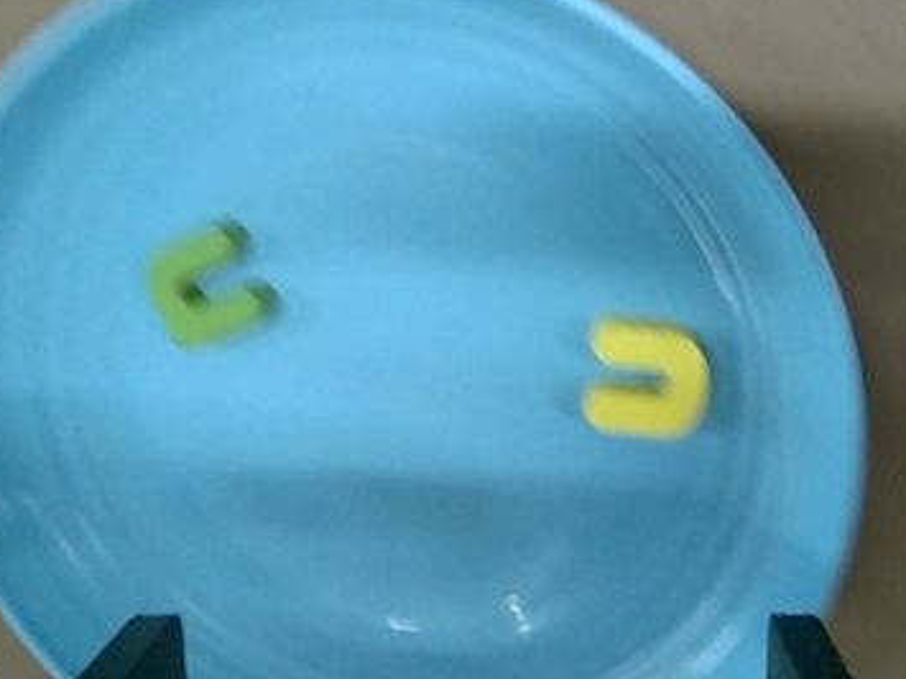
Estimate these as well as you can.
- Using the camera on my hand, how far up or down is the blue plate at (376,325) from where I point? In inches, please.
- Offset is 1.7 inches up.
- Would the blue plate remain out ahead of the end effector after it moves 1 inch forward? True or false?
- true
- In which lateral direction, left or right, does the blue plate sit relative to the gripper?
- left
